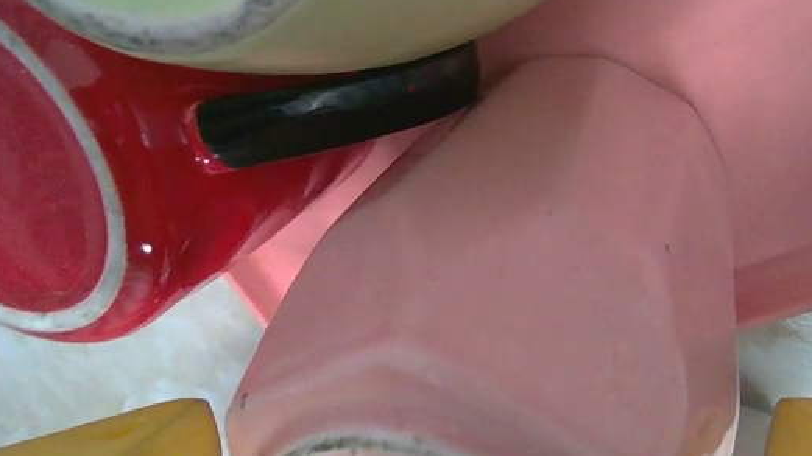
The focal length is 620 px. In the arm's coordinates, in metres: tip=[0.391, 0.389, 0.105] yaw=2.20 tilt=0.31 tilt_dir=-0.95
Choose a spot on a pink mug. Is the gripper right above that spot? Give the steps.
Pink mug: at (521, 333)
Spot straight below the gripper: (493, 429)
Gap right in the picture: about 0.006 m
Gap up in the picture: about 0.027 m
Picture right, in the arm's axes = (cos(yaw), sin(yaw)) = (cos(2.20), sin(2.20)) = (-0.589, 0.808)
Picture up, in the arm's axes = (-sin(yaw), cos(yaw)) = (-0.808, -0.589)
Move = gap right * picture right + gap up * picture up = 0.006 * (-0.589, 0.808) + 0.027 * (-0.808, -0.589) = (-0.025, -0.011) m
New position = tip + move = (0.391, 0.389) + (-0.025, -0.011) = (0.366, 0.378) m
Distance to move = sqrt((-0.025)^2 + (-0.011)^2) = 0.027 m
Lined up (within 0.02 m)? 0.027 >= 0.02, so no
